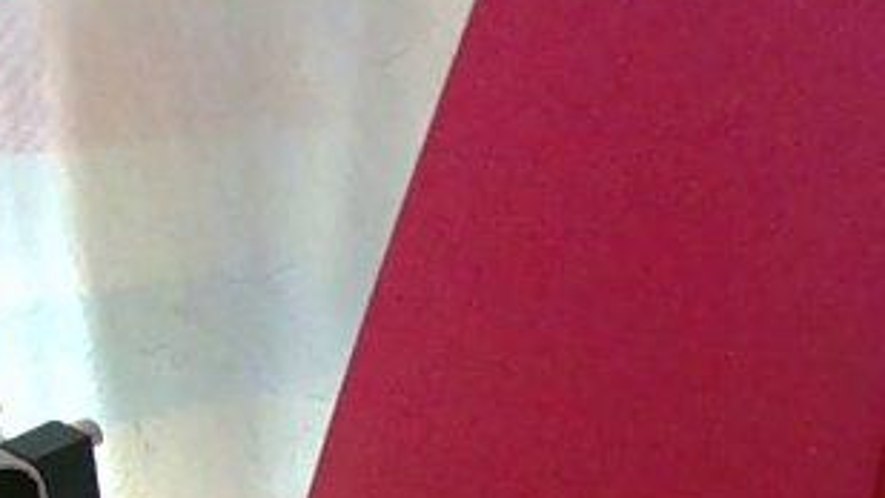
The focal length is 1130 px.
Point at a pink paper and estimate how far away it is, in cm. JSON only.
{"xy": [594, 496], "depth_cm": 9.0}
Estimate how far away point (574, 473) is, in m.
0.090
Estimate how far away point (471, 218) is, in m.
0.089
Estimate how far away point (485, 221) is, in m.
0.089
